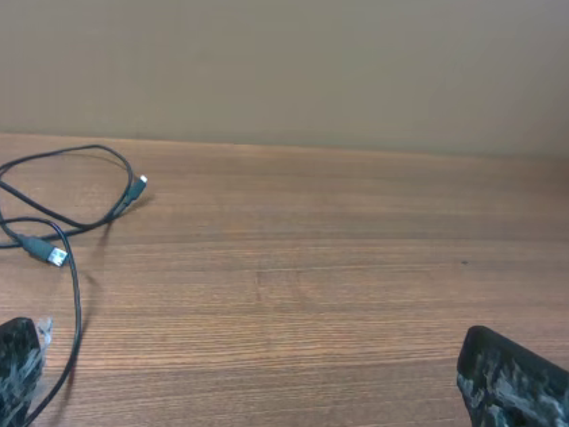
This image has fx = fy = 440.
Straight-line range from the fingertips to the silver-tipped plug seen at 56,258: 323mm.
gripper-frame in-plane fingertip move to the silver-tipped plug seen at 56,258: Left 169mm and down 143mm.
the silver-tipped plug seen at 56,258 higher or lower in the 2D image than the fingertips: Higher.
